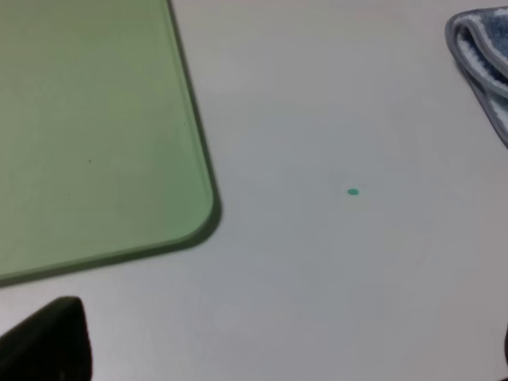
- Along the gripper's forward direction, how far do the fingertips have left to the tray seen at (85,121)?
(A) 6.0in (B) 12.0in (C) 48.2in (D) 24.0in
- B
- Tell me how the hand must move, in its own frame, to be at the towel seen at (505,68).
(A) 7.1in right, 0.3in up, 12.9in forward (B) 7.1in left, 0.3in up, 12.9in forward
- A
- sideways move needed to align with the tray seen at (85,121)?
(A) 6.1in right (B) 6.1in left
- B
